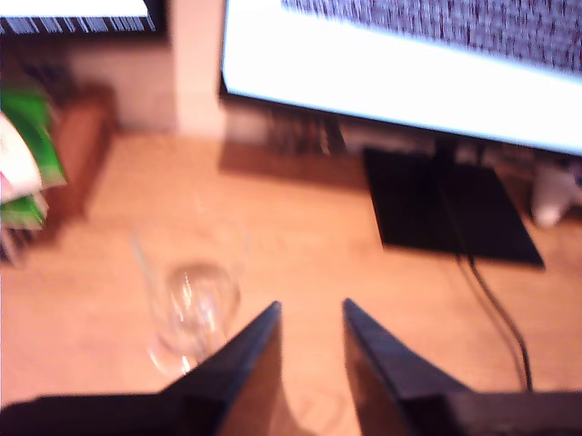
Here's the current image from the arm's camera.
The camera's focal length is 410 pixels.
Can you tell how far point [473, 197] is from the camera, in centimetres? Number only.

52.0

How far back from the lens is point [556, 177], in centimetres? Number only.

52.3

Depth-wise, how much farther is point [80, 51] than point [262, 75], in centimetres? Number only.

8.1

